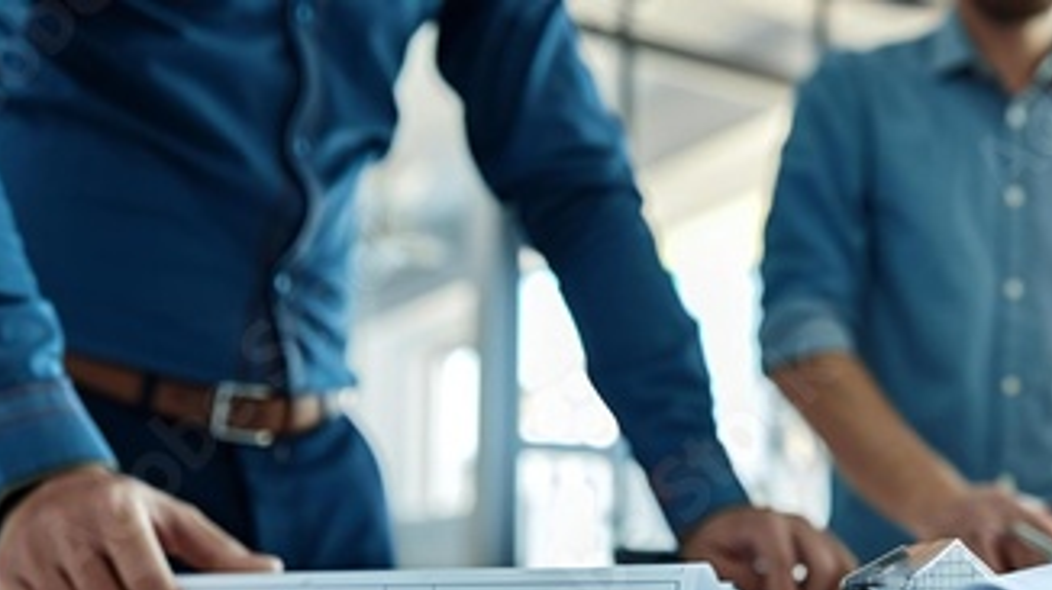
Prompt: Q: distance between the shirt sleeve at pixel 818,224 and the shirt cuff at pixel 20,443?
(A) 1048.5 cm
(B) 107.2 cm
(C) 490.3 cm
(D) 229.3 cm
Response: B

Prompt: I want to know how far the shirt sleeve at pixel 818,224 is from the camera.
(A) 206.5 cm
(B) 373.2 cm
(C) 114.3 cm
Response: A

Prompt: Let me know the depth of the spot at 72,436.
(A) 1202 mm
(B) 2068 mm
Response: A

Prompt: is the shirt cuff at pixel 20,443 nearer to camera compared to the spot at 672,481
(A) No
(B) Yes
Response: B

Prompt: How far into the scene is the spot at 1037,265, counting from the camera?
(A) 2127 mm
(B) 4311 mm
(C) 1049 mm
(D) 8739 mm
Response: A

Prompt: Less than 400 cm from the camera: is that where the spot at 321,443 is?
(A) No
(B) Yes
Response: B

